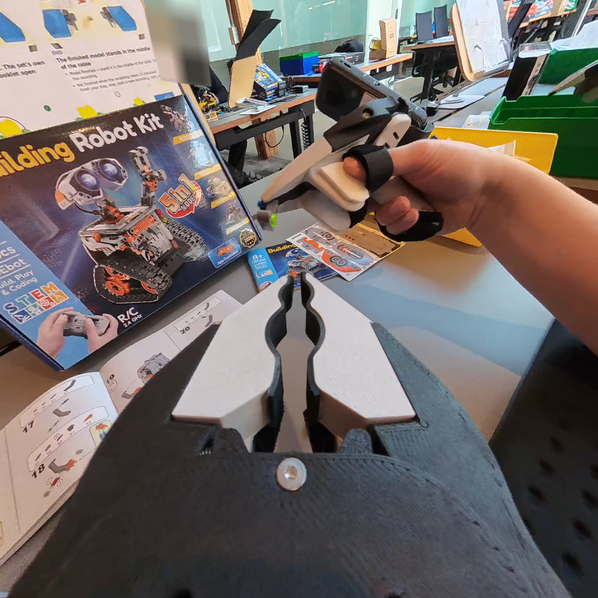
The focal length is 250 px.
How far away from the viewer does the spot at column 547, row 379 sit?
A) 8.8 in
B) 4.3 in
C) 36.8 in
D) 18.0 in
A

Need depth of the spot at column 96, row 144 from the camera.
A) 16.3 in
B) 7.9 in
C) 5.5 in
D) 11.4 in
D

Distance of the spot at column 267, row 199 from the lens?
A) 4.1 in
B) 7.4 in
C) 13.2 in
B

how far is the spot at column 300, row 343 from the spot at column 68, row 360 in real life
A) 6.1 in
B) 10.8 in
B

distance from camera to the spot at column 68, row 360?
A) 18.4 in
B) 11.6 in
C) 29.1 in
B

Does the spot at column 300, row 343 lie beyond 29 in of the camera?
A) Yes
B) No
B

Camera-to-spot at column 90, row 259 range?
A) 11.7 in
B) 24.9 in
A

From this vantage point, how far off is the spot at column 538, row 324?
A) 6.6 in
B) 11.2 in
B

